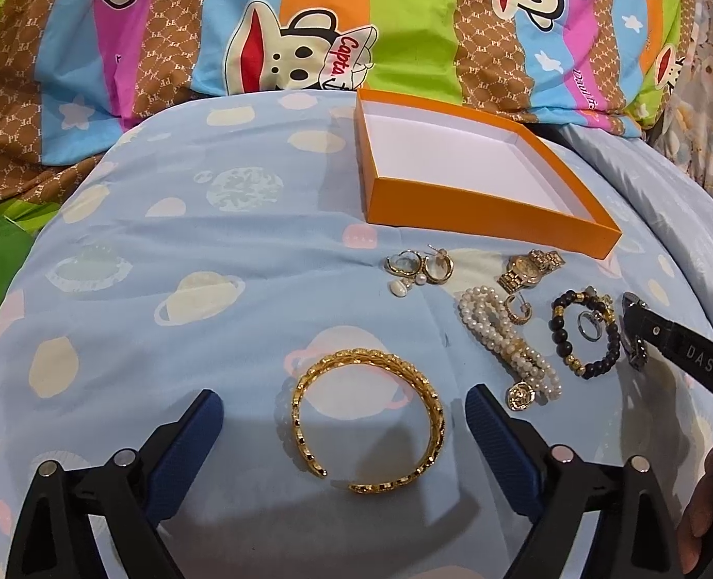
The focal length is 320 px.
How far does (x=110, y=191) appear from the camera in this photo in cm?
18.3

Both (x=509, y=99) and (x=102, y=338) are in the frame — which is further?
(x=509, y=99)

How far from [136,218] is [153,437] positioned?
0.155 metres

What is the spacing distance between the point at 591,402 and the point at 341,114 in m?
0.330

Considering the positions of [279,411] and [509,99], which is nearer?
[279,411]

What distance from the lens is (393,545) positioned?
0.084 m

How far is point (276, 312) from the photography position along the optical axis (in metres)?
0.139

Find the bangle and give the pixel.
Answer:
(368, 424)

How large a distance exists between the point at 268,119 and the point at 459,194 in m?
0.213

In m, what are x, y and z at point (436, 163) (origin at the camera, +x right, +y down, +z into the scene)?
(0.069, -0.108, 0.251)

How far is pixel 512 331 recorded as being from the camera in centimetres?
13.9

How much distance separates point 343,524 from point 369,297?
10.1 cm

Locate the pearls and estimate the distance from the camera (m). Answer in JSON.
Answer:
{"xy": [507, 346], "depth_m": 0.133}

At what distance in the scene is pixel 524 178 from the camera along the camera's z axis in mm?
272

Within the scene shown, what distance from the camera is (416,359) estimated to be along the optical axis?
0.134 m

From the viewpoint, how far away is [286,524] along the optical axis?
0.278 ft

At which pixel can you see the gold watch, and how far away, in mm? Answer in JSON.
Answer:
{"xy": [528, 269], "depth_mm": 176}

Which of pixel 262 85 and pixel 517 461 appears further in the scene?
pixel 262 85

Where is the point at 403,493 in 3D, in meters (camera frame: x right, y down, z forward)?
(0.018, 0.074, 0.097)

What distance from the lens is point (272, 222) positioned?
176 mm

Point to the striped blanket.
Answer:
(187, 42)
